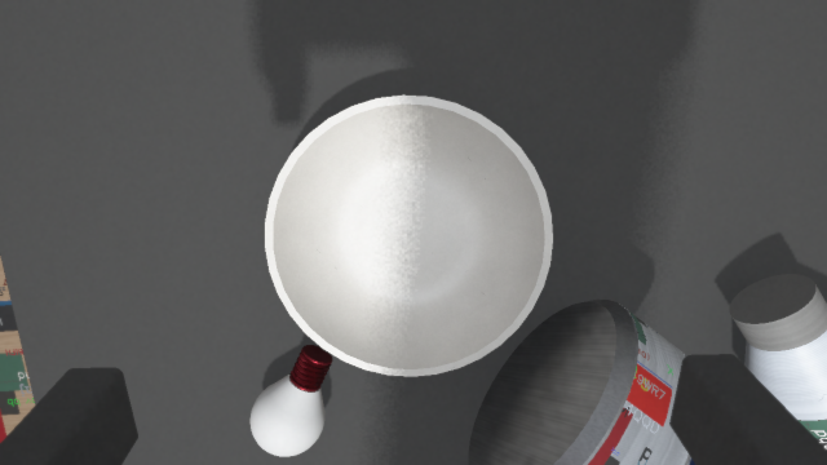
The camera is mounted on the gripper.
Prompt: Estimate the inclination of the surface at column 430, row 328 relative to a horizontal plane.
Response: 42°

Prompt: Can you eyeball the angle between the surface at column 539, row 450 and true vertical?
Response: 0°

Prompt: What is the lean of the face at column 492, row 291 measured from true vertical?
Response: 47°

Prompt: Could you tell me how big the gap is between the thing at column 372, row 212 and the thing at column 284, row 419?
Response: 8 millimeters

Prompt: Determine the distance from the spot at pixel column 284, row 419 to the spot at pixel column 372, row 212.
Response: 89 millimeters

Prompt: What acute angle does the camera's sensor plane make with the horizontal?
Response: 12°

